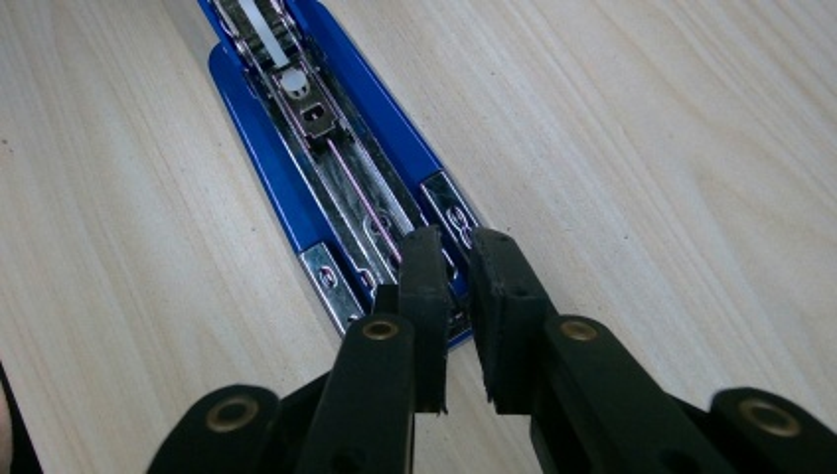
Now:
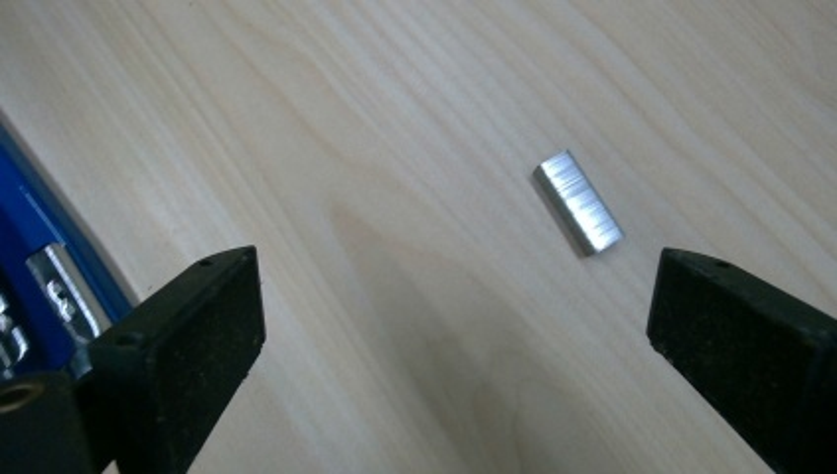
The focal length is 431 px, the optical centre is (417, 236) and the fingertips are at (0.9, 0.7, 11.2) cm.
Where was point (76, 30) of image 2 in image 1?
out of view
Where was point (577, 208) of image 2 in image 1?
out of view
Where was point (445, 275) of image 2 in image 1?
[820, 251]
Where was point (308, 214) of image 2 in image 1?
[672, 173]
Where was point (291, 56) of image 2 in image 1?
[647, 11]
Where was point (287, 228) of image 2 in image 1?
[650, 184]
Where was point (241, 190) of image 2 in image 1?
[601, 141]
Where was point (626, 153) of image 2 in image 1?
out of view
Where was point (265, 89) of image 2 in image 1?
[622, 42]
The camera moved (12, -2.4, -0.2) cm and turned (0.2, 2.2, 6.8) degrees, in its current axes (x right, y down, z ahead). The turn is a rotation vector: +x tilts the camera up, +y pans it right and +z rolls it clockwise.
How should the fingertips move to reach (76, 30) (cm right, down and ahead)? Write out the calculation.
In image 1: out of view, so can't triangulate
Estimated depth: about 17.1 cm
Right of the camera: about -13.7 cm
Down from the camera: about -8.3 cm
From the fingertips = (right, down, depth) - fingertips = (-13.7, -8.3, 17.1) - (0.9, 0.7, 11.2) = (-14.6, -9.0, 5.9) cm
Is that point where the fingertips would close? no
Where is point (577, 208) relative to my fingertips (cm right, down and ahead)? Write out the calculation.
In image 1: out of view, so can't triangulate
Estimated depth: about 14.7 cm
Right of the camera = (x - centre x) * depth / focal length = (577 - 417) * 14.7 / 431 = 5.5 cm
Down from the camera = (y - centre y) * depth / focal length = (208 - 236) * 14.7 / 431 = -1.0 cm
From the fingertips = (right, down, depth) - fingertips = (5.5, -1.0, 14.7) - (0.9, 0.7, 11.2) = (4.6, -1.7, 3.5) cm
Is that point where the fingertips would close? no
